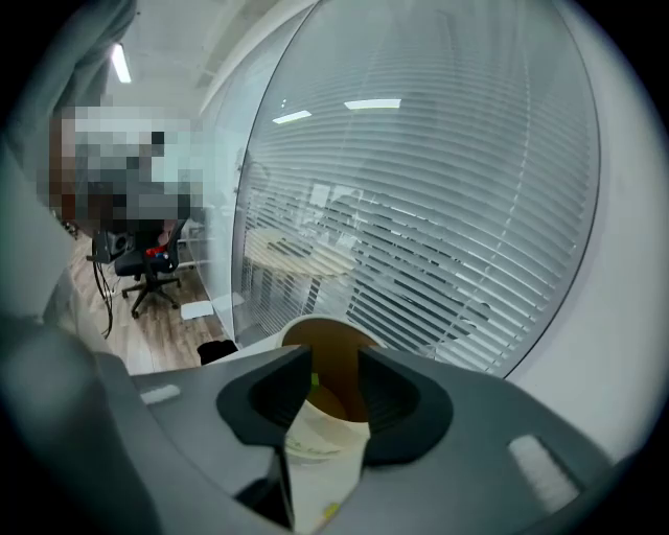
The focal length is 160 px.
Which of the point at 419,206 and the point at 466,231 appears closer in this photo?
the point at 466,231

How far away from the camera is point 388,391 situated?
71 mm

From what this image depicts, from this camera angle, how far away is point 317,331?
253mm

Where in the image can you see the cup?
(326,444)

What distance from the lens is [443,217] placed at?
0.263 metres

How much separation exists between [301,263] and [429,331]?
1.289 ft

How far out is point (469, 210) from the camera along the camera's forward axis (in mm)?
233

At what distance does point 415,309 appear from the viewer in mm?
318

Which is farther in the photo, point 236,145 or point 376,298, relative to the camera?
point 236,145

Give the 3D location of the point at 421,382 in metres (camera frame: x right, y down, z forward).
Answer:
(0.037, 0.051, 0.055)

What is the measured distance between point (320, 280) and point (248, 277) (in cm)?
46.7

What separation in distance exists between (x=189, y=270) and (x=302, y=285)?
6.570 feet

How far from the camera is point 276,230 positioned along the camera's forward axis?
533 mm

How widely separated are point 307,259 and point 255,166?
0.488m

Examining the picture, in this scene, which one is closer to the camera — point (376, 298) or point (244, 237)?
point (376, 298)

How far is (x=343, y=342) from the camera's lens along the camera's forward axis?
259 millimetres

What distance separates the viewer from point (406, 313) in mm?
331

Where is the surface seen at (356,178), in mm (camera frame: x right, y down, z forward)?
(47, -212, 342)
